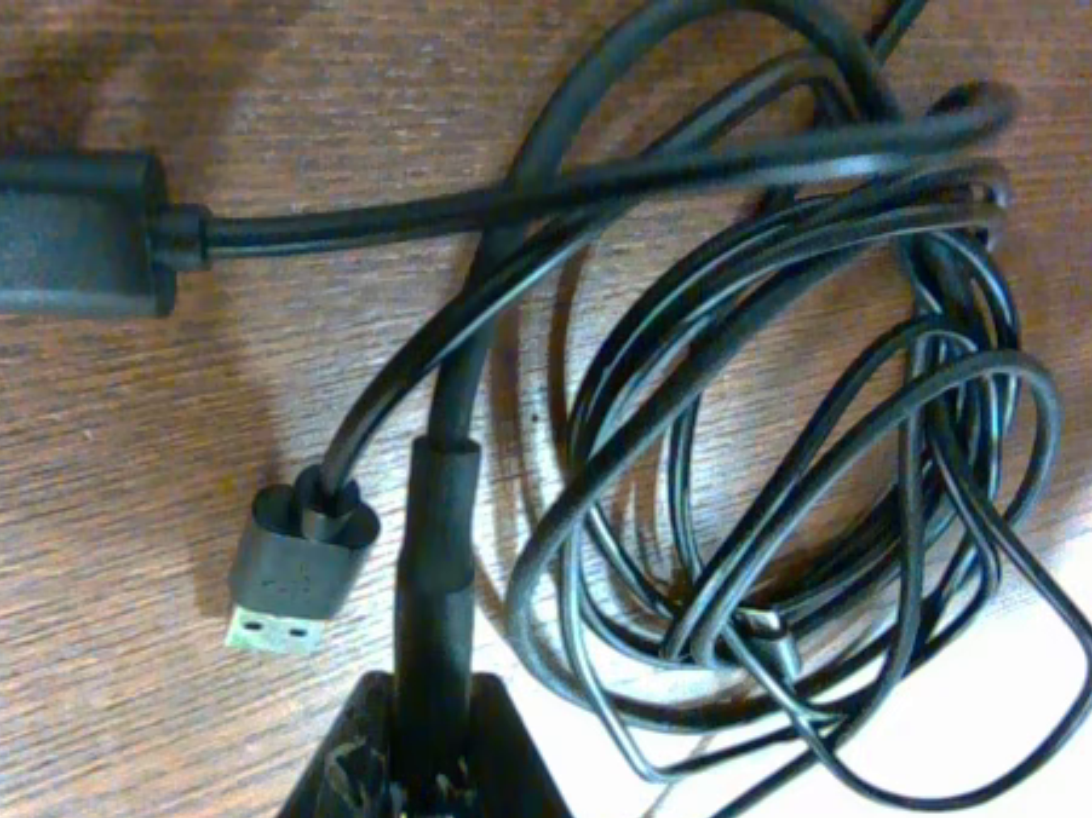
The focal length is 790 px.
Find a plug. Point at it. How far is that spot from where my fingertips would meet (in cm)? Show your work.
Where the fingertips would meet: at (439, 715), depth ≈ 9.5 cm
Plug: at (308, 536), depth ≈ 9.9 cm
Forward = object depth − fingertip depth = 9.9 − 9.5 = 0.4 cm
Right of the fingertips ≈ -1.7 cm
Down from the fingertips ≈ -2.1 cm
Distance = √(forward² + right² + down²) = √(0.4² + (-1.7)² + (-2.1)²) = 2.7 cm
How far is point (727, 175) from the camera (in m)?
0.09
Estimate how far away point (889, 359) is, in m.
0.15
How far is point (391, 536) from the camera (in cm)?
11.6
